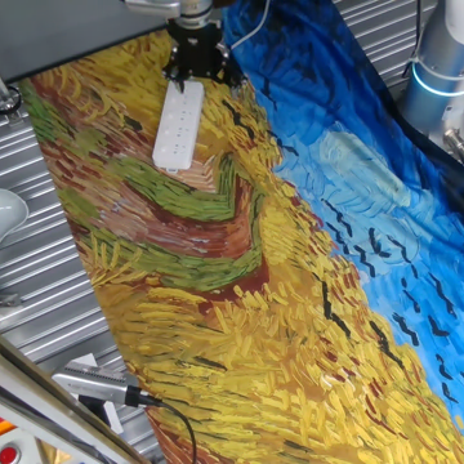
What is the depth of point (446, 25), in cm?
95.7
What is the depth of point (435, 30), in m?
0.99
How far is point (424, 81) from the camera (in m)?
1.08
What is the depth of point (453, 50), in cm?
99.1
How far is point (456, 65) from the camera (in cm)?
101.6
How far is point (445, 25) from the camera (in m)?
0.96
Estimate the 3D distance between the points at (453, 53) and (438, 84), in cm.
7.8
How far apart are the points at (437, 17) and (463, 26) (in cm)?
5.5
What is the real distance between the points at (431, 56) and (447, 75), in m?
0.04
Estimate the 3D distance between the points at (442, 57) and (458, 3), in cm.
12.5
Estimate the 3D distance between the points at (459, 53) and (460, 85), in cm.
8.1
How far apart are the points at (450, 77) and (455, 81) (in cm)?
1.4
